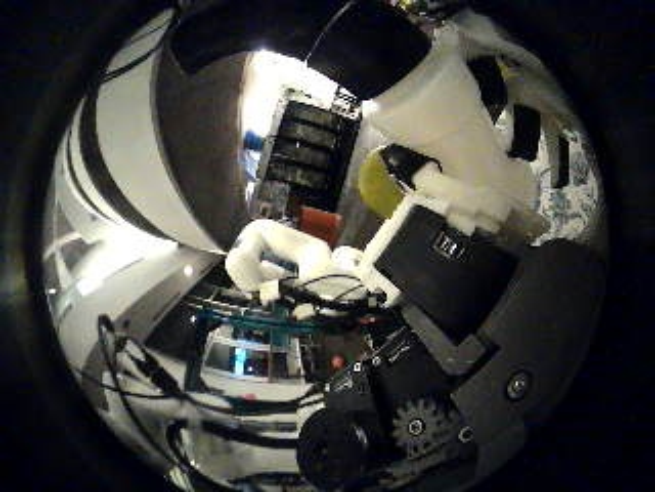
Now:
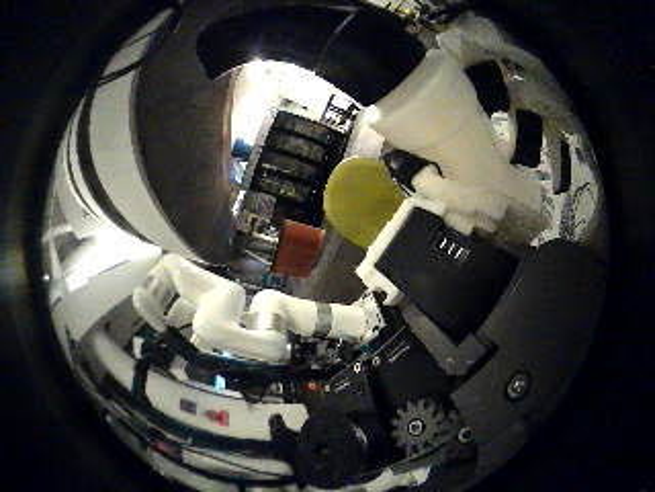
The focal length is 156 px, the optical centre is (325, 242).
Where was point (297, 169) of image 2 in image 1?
[311, 156]
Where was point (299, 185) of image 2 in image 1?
[313, 172]
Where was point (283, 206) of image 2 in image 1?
[298, 193]
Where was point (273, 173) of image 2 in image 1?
[286, 161]
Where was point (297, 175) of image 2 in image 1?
[311, 162]
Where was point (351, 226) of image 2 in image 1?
[382, 204]
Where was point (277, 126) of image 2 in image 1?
[288, 115]
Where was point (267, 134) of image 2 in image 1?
[279, 123]
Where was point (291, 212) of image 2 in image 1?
[306, 199]
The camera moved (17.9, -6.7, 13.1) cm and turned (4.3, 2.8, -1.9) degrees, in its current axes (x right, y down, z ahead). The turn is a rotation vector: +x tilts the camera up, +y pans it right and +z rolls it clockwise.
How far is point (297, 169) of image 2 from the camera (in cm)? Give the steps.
In image 1: (311, 156)
Lens distortion: too large to triangulate
Depth ≈ 328.6 cm
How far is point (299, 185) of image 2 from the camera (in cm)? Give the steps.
In image 1: (313, 172)
Lens distortion: small
Corrected for the turn = (313, 172) rotated by (-4.3, -2.8, 1.9) degrees = (308, 185)
Disparity in x = 308 - 299 = 9 px, too small to triangulate
Depth ≈ 346.1 cm
